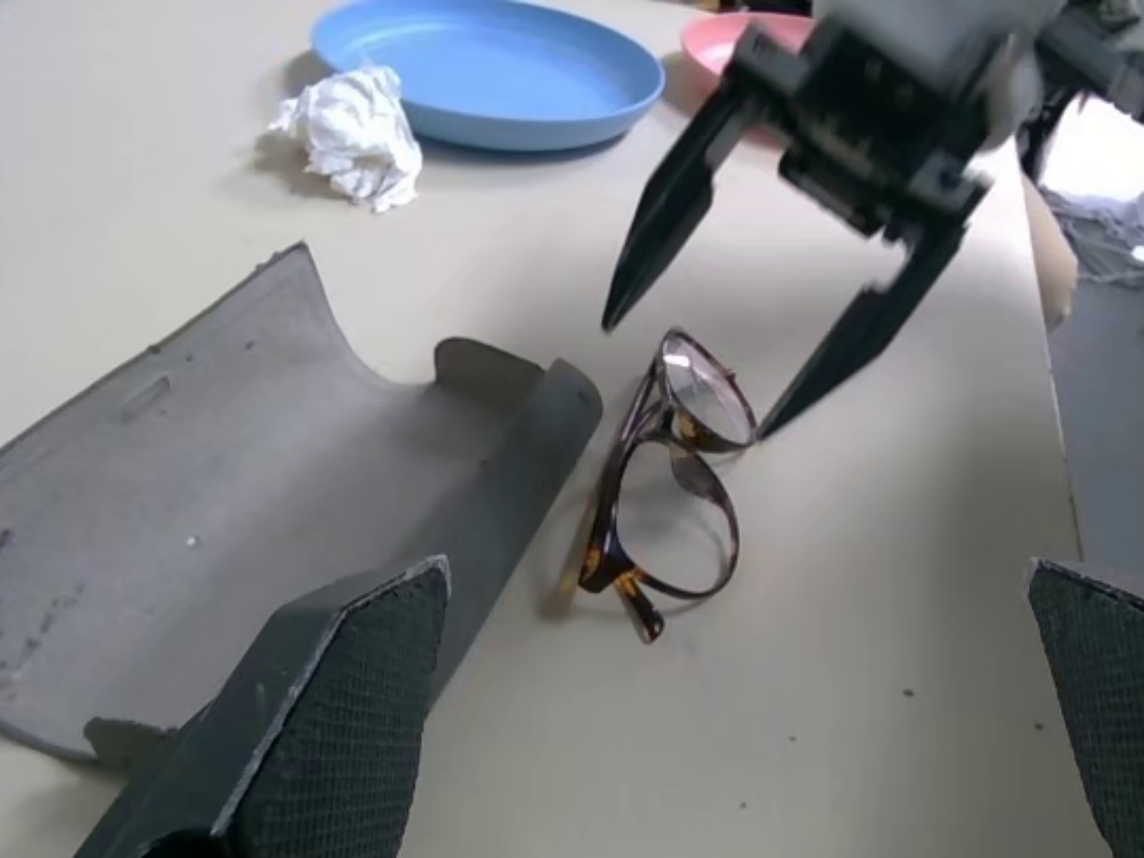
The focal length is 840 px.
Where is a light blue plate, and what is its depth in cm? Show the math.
Pixel: (503, 75)
Edges: (322, 60), (662, 88)
Apparent size = √((662 - 322)² + (88 - 60)²) = 341 px
Real size ≈ 18.3 cm
Depth = focal length · real size / apparent size = 840 · 18.3 / 341 = 45.1 cm
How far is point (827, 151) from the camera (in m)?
0.24
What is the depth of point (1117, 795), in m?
0.08
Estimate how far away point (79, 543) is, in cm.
21.6
